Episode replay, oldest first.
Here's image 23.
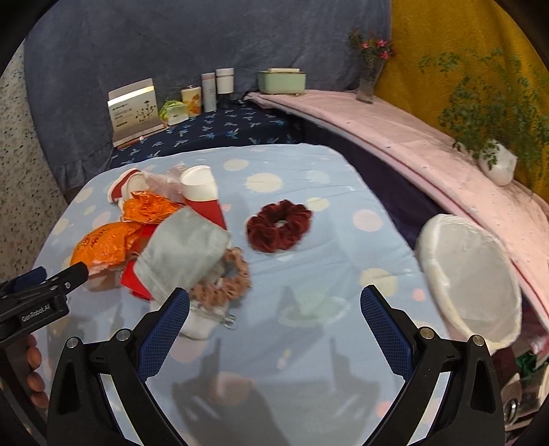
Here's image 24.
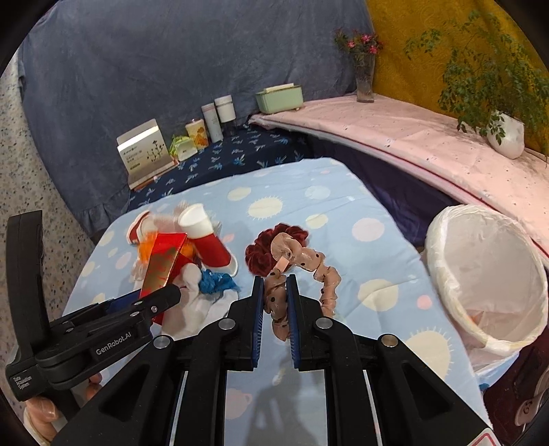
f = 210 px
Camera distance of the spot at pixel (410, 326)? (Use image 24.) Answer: That's 16.8 cm.
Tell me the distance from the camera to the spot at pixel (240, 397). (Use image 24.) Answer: Roughly 15.4 cm.
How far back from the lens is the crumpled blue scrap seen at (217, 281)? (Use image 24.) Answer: 23.2 cm, roughly.
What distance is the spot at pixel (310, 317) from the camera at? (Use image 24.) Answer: Approximately 8.3 cm.
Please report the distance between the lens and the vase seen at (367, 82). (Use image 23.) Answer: Depth: 82.9 cm.
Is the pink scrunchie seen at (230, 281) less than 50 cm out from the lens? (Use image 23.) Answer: Yes
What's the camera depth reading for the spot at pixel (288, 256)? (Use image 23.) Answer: Roughly 24.5 cm from the viewpoint.
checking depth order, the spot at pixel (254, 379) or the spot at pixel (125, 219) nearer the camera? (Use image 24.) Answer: Closer: the spot at pixel (254, 379)
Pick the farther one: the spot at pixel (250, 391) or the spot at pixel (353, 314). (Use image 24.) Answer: I'd go with the spot at pixel (353, 314).
